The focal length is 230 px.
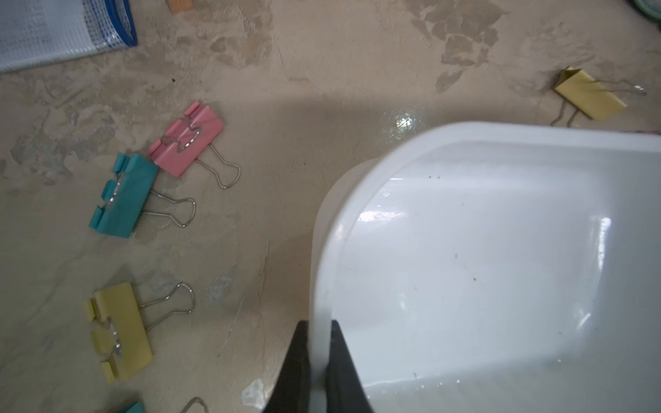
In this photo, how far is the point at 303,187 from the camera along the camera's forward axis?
0.171m

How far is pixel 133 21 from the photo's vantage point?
17.5 centimetres

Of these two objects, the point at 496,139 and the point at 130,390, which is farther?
the point at 130,390

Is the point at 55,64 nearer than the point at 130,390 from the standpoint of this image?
No

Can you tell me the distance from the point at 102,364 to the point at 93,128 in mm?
143

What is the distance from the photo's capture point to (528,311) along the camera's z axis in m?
0.165

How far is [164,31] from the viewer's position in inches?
6.95

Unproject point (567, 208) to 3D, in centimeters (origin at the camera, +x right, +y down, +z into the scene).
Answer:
(17.3, 0.5, 16.2)

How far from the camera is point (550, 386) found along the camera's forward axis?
6.43 inches

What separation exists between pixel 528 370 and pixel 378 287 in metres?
0.133

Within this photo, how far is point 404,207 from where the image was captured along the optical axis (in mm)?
142

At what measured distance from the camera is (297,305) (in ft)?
0.523

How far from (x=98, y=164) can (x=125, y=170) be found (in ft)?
0.107

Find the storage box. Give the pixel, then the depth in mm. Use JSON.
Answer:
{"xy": [500, 267], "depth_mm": 157}

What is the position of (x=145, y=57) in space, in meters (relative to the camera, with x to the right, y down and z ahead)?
(-0.130, -0.099, 0.172)

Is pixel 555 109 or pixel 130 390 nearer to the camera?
pixel 130 390

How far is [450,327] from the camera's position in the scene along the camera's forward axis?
0.496ft

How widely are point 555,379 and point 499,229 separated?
114 millimetres
